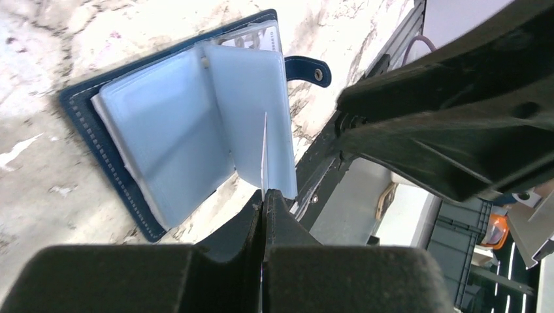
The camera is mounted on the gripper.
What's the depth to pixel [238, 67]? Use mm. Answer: Its depth is about 156 millimeters.
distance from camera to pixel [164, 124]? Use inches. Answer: It's roughly 6 inches from the lens.
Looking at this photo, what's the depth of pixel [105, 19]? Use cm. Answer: That's 13 centimeters.
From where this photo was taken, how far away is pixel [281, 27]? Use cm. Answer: 23 centimeters or so.
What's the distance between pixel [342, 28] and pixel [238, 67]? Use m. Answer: approx 0.22 meters
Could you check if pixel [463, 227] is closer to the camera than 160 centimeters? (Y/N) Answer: N
